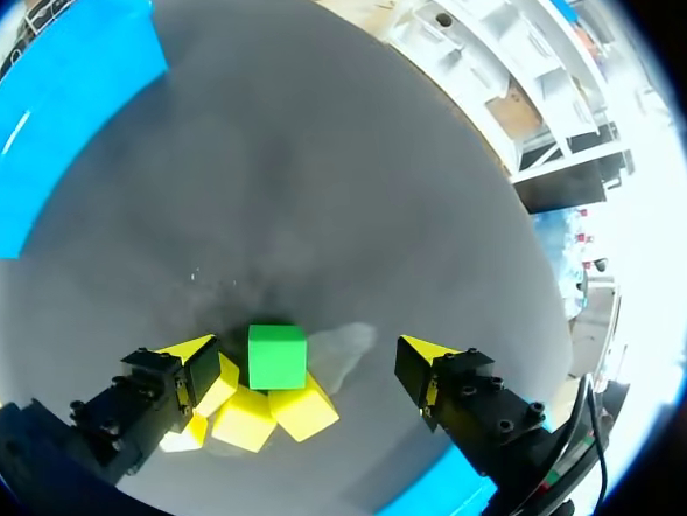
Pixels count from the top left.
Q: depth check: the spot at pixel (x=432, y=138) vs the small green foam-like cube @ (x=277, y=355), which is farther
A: spot at pixel (x=432, y=138)
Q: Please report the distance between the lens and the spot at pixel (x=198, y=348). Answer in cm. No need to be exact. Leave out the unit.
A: 8
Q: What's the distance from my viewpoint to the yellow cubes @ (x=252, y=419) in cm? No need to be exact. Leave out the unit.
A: 10
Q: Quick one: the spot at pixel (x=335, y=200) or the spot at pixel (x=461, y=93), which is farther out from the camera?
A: spot at pixel (x=461, y=93)
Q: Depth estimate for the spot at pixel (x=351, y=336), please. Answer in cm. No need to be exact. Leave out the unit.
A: 15
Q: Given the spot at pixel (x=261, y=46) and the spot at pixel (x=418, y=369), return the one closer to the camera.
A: spot at pixel (x=418, y=369)
